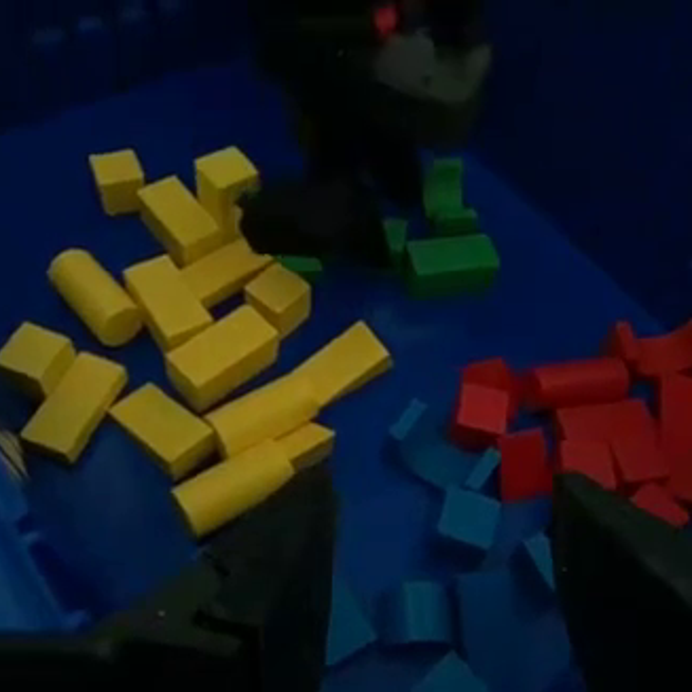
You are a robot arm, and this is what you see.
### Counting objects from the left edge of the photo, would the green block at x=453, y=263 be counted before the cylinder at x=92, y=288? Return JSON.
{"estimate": "no"}

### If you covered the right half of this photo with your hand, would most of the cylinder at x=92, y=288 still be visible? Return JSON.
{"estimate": "yes"}

